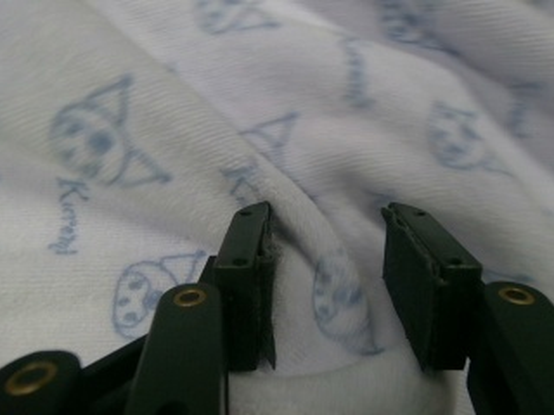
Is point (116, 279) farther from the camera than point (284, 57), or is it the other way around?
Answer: point (284, 57)
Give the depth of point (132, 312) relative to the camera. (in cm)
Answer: ~9.5 cm
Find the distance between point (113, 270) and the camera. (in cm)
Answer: ~9.9 cm
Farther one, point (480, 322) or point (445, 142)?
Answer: point (445, 142)
